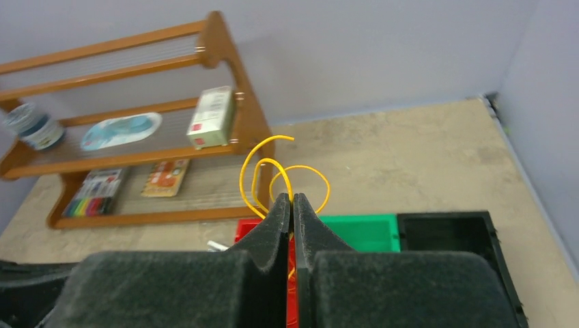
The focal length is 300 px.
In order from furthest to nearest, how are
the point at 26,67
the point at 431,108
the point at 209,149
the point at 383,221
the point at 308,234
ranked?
the point at 431,108
the point at 26,67
the point at 209,149
the point at 383,221
the point at 308,234

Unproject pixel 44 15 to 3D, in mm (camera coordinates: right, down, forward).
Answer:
(-432, -264, 506)

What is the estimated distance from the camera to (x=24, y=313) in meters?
0.225

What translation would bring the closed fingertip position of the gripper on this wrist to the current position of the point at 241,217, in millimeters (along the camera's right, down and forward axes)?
(-98, 75, 402)

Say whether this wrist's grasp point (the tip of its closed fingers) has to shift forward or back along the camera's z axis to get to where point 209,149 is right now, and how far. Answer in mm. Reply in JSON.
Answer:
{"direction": "forward", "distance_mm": 320}

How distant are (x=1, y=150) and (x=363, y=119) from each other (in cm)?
91.3

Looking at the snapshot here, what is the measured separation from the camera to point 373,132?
622 mm

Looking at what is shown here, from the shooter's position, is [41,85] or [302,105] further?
[302,105]

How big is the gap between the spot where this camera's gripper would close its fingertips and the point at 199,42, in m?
0.310

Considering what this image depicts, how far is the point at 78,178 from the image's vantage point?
69.0 cm

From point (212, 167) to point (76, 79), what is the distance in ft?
0.985

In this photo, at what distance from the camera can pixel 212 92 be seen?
1.666ft

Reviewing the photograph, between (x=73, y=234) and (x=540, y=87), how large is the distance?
947mm

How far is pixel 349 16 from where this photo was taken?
0.496 metres

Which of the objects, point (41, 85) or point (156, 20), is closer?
point (41, 85)

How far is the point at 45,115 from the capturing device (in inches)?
22.35

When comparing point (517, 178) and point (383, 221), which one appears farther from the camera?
point (517, 178)

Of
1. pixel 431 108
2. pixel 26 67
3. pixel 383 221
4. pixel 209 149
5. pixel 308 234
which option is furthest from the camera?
pixel 431 108

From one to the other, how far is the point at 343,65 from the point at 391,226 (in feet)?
1.062

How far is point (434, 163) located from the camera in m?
0.545

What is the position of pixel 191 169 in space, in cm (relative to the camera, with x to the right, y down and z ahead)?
(-23.5, 0.2, 67.3)

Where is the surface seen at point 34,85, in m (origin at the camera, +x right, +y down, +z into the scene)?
(-0.399, -0.128, 0.448)

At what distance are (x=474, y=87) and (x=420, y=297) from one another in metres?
0.699

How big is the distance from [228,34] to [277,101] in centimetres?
21.5

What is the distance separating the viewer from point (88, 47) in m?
0.482

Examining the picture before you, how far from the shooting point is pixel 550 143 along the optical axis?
1.550ft

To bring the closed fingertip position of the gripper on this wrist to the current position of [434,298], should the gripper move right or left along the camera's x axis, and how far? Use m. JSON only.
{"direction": "right", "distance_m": 0.016}
